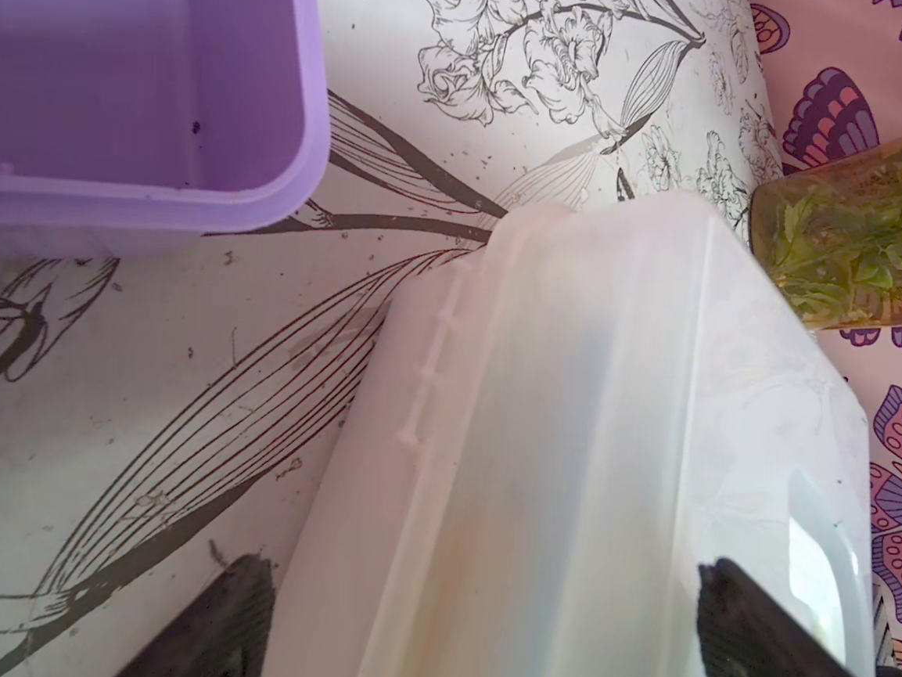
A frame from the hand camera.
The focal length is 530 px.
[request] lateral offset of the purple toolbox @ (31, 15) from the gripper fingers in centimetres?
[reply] It comes to 12.7 centimetres to the left.
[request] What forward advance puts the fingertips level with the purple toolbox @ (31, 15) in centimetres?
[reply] Looks like 10.0 centimetres.
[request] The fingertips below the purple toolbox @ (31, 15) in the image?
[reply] Yes.
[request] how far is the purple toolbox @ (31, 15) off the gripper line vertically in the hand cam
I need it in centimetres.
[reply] Just 8.6 centimetres up.
